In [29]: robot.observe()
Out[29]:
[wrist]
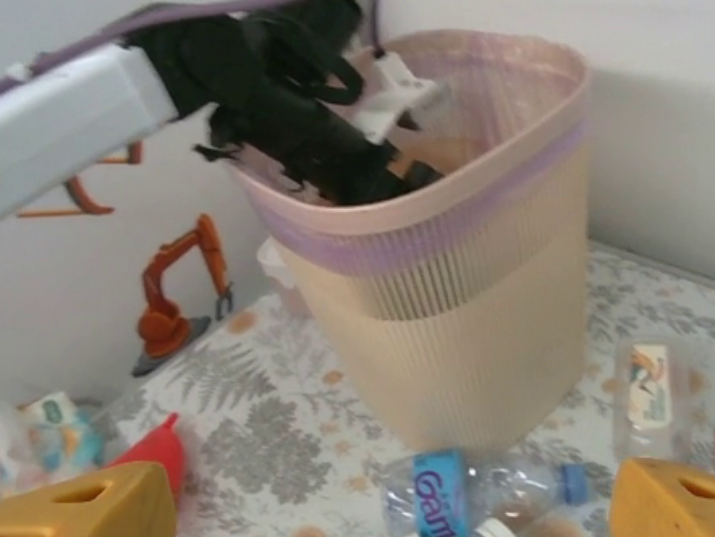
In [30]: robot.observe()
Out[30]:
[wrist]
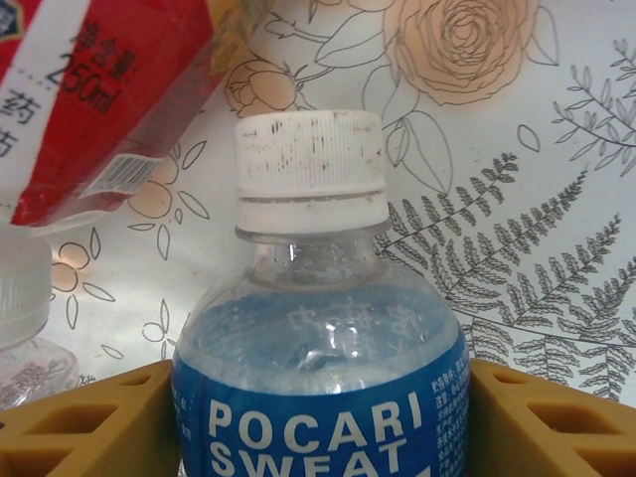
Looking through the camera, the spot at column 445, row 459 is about 3 inches away.
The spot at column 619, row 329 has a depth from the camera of 5 inches.
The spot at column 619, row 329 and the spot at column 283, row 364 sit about 5 inches from each other.
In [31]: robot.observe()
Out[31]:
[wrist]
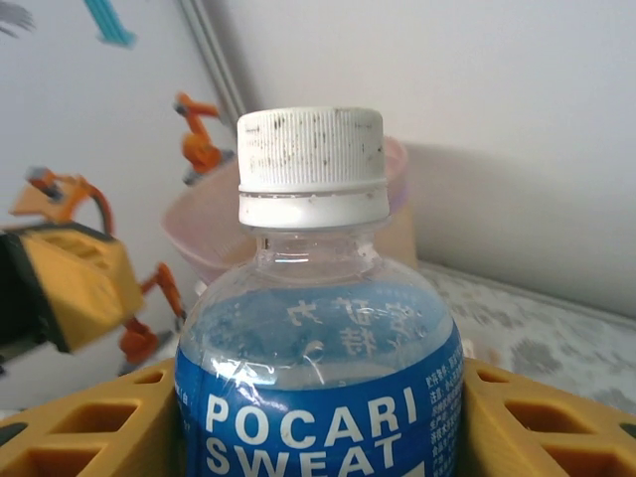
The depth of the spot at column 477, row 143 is 22 inches.
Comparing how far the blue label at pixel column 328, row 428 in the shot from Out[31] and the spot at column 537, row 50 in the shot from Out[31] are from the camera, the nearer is the blue label at pixel column 328, row 428 in the shot from Out[31].
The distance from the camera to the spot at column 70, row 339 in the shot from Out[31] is 7 inches.
